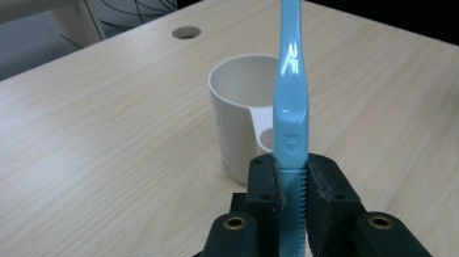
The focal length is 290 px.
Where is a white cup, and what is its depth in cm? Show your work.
Location: (241, 80)
Edges: (236, 179), (244, 55)
Apparent size = sqrt((244 - 236)**2 + (179 - 55)**2) = 124 px
Real size ~ 11.0 cm
Depth = focal length * real size / apparent size = 290 * 11.0 / 124 = 25.7 cm
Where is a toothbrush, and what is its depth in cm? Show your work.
Location: (291, 84)
Edges: (274, 157), (307, 157)
Apparent size = 307 - 274 = 33 px
Real size ~ 1.1 cm
Depth = focal length * real size / apparent size = 290 * 1.1 / 33 = 9.7 cm
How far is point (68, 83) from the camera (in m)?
0.38
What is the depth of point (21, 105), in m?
0.34
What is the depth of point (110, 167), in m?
0.28
